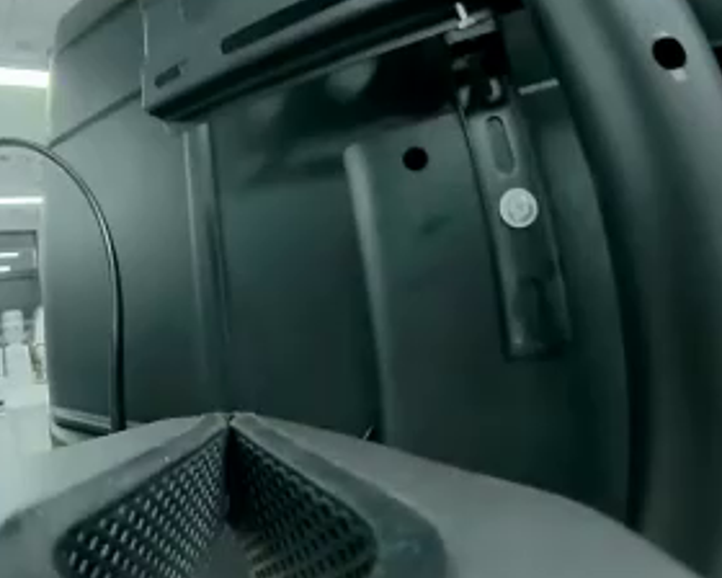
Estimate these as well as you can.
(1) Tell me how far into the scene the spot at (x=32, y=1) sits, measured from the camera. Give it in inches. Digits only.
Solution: 48.1
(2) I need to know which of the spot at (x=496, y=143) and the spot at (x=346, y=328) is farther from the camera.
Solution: spot at (x=346, y=328)
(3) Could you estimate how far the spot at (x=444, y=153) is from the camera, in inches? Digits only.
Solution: 7.9
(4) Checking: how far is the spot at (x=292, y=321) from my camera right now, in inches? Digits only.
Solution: 10.3
